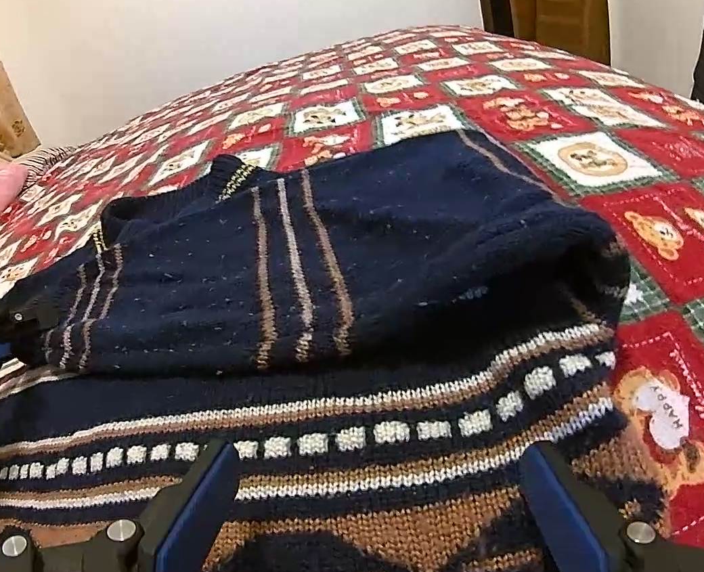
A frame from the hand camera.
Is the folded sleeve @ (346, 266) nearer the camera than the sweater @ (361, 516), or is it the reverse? the sweater
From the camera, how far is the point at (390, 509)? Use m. 0.112 meters
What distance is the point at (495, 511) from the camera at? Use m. 0.102 meters
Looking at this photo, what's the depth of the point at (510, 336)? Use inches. 5.3 inches
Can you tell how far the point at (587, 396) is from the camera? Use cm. 11.0 centimeters
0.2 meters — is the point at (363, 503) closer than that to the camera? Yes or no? yes
